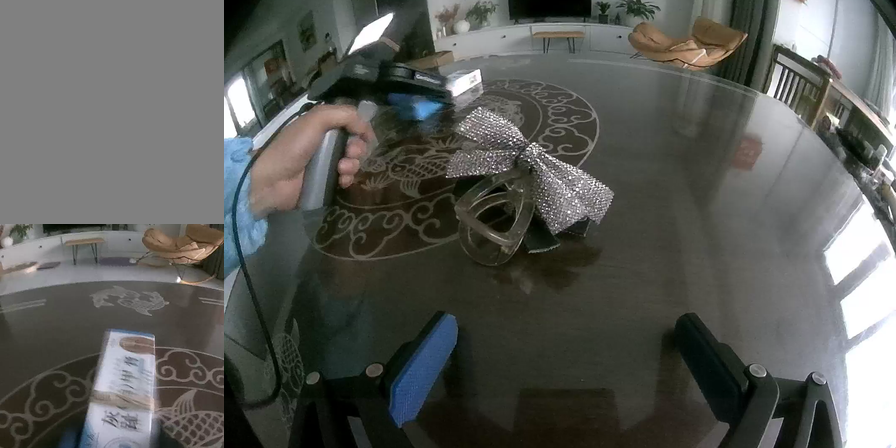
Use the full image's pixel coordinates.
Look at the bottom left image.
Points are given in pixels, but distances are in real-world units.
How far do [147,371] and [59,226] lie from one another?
2722 mm

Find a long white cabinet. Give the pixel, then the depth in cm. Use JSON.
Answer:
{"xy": [51, 245], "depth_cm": 220.7}

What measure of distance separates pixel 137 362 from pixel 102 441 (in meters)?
0.065

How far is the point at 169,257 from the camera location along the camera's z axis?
59.06 inches

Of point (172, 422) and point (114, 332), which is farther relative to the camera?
point (114, 332)

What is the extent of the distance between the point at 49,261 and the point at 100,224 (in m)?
0.891

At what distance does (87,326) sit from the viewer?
0.209 m

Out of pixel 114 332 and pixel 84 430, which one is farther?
pixel 114 332

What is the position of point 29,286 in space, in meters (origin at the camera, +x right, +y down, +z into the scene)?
(-0.854, -0.559, 1.735)

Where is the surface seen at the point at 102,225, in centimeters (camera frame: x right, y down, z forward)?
(-13.5, -160.6, 223.0)

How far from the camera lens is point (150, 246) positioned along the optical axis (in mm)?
1610

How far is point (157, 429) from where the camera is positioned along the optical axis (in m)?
0.091

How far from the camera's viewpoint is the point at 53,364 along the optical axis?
16.2 cm

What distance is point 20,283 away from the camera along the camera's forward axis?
6.078ft

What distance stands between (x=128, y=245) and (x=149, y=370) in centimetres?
254.8

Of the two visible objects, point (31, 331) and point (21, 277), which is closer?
point (31, 331)

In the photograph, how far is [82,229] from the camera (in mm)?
2238

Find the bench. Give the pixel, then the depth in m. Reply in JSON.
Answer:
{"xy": [87, 241], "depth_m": 2.079}

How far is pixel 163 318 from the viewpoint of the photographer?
8.77 inches
